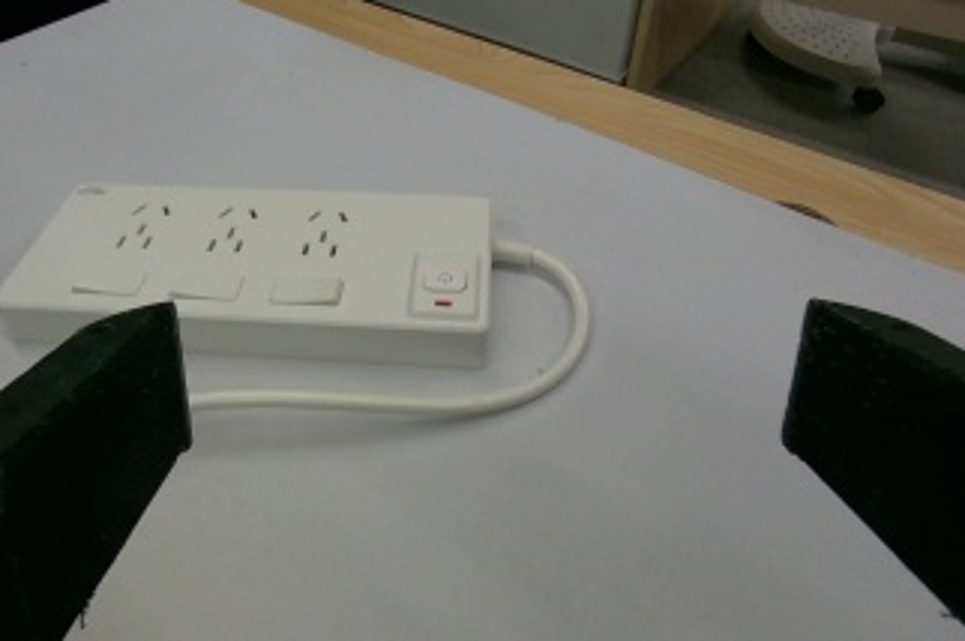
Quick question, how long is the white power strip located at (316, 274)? 0.213 m.
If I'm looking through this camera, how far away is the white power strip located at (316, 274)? 0.283 m.
